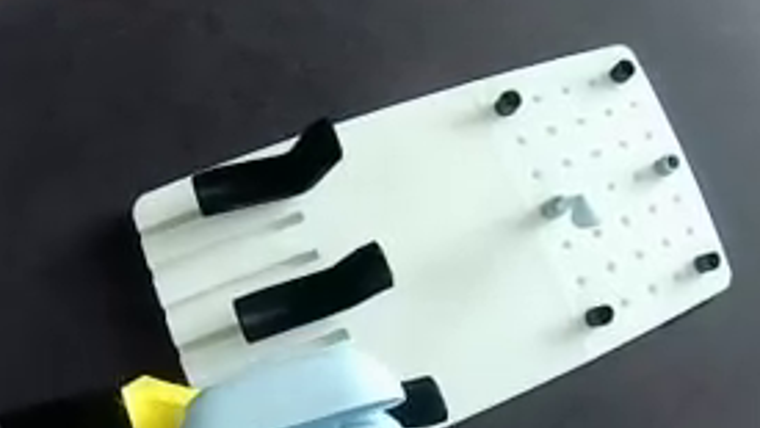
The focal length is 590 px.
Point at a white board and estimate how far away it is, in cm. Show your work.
Pixel: (451, 183)
Edges: (382, 112), (490, 408)
Span in pixels = sqrt((490 - 382)^2 + (408 - 112)^2) = 315 px
Physical span: about 15.8 cm
Depth = focal length * physical span / span in pixels = 590 * 15.8 / 315 = 29.6 cm
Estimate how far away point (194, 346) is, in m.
0.265
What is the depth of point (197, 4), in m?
0.293
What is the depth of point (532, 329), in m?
0.285
